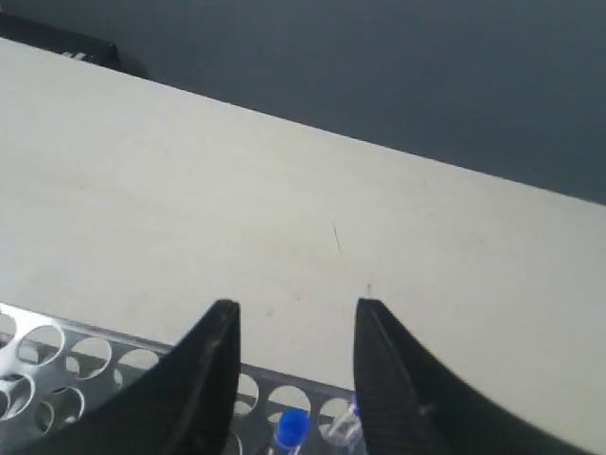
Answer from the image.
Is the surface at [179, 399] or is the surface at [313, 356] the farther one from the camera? The surface at [313, 356]
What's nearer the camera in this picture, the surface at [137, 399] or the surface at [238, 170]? The surface at [137, 399]
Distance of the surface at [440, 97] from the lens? About 76.9 centimeters
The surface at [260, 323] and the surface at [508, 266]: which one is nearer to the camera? The surface at [260, 323]
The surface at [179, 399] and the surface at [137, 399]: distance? About 0.6 centimeters
